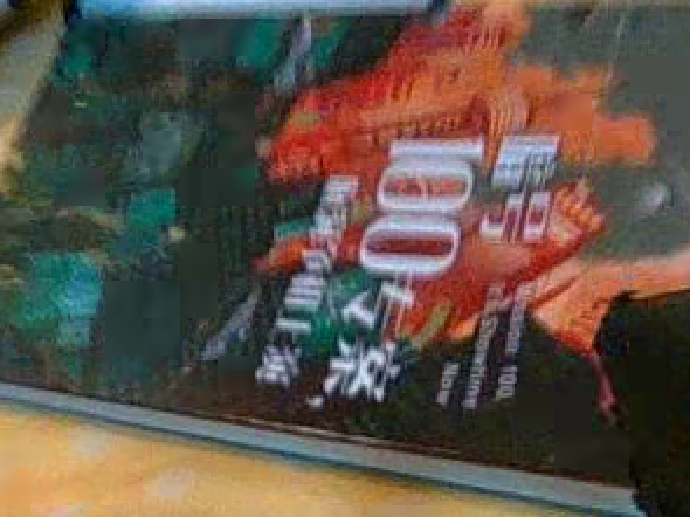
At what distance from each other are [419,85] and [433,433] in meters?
0.105

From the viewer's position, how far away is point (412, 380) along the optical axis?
20.9 centimetres

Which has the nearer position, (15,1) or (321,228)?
(321,228)

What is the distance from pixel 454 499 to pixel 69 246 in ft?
0.416

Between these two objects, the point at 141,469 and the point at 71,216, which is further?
the point at 71,216

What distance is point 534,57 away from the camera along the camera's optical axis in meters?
0.260

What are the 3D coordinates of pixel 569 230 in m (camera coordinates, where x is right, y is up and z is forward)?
(0.050, 0.006, 0.223)

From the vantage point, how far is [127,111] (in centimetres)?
28.5

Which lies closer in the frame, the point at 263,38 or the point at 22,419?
the point at 22,419

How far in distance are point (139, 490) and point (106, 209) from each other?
8.4 cm

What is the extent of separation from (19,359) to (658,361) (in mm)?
186

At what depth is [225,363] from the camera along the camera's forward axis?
0.223m

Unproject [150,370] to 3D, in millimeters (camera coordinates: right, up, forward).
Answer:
(-48, -28, 227)

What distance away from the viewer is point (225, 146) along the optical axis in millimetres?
267

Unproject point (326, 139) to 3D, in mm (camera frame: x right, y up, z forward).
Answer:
(-6, 33, 260)

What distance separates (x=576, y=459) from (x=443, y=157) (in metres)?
0.087

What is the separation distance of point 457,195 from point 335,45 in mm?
71

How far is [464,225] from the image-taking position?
0.231 metres

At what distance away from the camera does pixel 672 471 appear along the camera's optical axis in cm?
9.2

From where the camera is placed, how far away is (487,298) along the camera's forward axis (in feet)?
0.711

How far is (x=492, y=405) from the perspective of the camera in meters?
0.201
